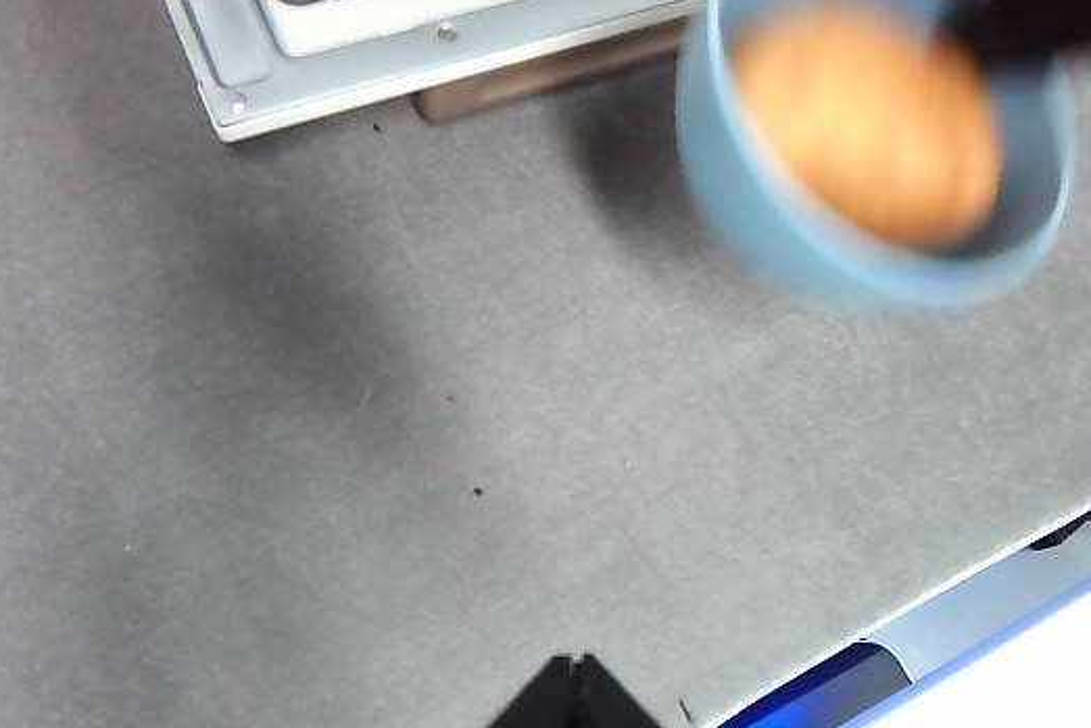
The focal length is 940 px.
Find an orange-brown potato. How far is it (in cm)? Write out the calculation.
Location: (870, 107)
Edge pixels: (809, 189), (942, 36)
Span in pixels = sqrt((942 - 809)^2 + (189 - 36)^2) = 203 px
True span: about 6.2 cm
Distance from the camera = focal length * true span / span in pixels = 940 * 6.2 / 203 = 28.7 cm
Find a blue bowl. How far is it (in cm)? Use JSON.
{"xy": [777, 224], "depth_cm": 26.1}
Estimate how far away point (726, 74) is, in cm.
25.5
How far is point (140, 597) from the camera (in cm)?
31.3
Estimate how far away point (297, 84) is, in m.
0.310
